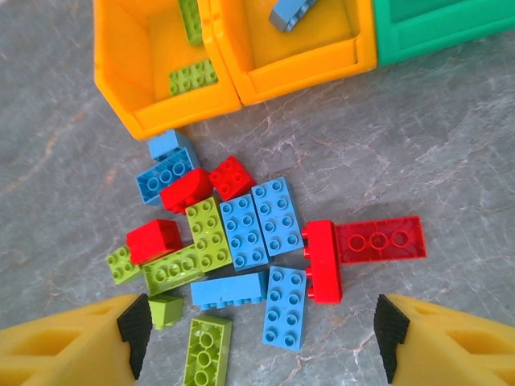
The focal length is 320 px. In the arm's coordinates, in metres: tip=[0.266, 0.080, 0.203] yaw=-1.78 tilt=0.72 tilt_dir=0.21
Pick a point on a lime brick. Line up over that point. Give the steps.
Lime brick: pixel (204, 220)
Going straight down, the gripper lands at: (332, 273)
Offset right in the image ≈ -0.116 m
Offset up in the image ≈ 0.046 m
Image right, in the arm's axes = (cos(yaw), sin(yaw)) = (cos(-1.78), sin(-1.78)) = (-0.208, -0.978)
Image up, in the arm's axes = (-sin(yaw), cos(yaw)) = (0.978, -0.208)
Move = offset right × image right + offset up × image up = -0.116 × (-0.208, -0.978) + 0.046 × (0.978, -0.208) = (0.069, 0.104) m
Goal = tip + move = (0.266, 0.080) + (0.069, 0.104) = (0.335, 0.184) m
Distance to move = √(0.069² + 0.104²) = 0.125 m
Lined up before moving (within 0.02 m)? 0.125 ≥ 0.02, so no
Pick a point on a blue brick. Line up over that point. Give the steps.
Blue brick: pixel (283, 331)
Going straight down, the gripper lands at: (332, 273)
Offset right in the image ≈ -0.042 m
Offset up in the image ≈ -0.047 m
Image right, in the arm's axes = (cos(yaw), sin(yaw)) = (cos(-1.78), sin(-1.78)) = (-0.208, -0.978)
Image up, in the arm's axes = (-sin(yaw), cos(yaw)) = (0.978, -0.208)
Move = offset right × image right + offset up × image up = -0.042 × (-0.208, -0.978) + (-0.047) × (0.978, -0.208) = (-0.037, 0.051) m
Goal = tip + move = (0.266, 0.080) + (-0.037, 0.051) = (0.229, 0.131) m
Distance to move = √((-0.037)² + 0.051²) = 0.063 m
Lined up before moving (within 0.02 m)? 0.063 ≥ 0.02, so no
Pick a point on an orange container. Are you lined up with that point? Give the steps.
Orange container: pixel (142, 44)
Going straight down, the gripper lands at: (332, 273)
Offset right in the image ≈ -0.199 m
Offset up in the image ≈ 0.246 m
Image right, in the arm's axes = (cos(yaw), sin(yaw)) = (cos(-1.78), sin(-1.78)) = (-0.208, -0.978)
Image up, in the arm's axes = (-sin(yaw), cos(yaw)) = (0.978, -0.208)
Move = offset right × image right + offset up × image up = -0.199 × (-0.208, -0.978) + 0.246 × (0.978, -0.208) = (0.282, 0.143) m
Goal = tip + move = (0.266, 0.080) + (0.282, 0.143) = (0.548, 0.223) m
Distance to move = √(0.282² + 0.143²) = 0.316 m
Lined up (within 0.02 m)? 0.316 ≥ 0.02, so no
